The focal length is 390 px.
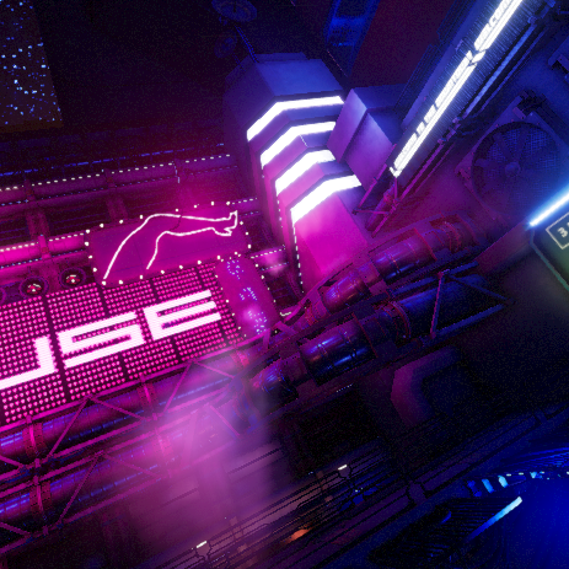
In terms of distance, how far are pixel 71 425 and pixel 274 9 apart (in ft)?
147

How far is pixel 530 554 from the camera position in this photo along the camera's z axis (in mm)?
15331

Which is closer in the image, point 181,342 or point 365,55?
point 181,342

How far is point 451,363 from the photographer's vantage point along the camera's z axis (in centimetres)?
1828

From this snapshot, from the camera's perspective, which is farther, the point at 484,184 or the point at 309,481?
the point at 309,481

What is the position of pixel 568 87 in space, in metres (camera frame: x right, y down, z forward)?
(10.37, -7.20, 15.03)

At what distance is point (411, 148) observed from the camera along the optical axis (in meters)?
19.0

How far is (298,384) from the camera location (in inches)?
530

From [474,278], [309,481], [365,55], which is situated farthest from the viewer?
[365,55]

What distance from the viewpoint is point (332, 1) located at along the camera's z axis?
32681 millimetres

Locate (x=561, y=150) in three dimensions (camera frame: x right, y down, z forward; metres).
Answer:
(10.05, -4.88, 14.93)

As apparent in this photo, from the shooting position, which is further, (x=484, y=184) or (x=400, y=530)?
(x=484, y=184)

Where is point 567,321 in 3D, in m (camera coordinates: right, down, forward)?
(9.86, 1.30, 14.28)

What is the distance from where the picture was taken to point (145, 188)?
93.0 feet

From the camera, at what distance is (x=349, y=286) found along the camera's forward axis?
17524 millimetres

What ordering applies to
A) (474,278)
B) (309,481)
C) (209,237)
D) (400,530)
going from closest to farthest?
(400,530) < (474,278) < (309,481) < (209,237)

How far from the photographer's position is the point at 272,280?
2779cm

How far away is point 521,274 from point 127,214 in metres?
23.6

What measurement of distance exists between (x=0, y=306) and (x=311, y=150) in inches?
814

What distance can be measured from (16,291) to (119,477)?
13.4 metres

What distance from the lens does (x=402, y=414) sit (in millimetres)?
17452

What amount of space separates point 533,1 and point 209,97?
57865mm

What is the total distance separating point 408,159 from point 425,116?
6.77 ft
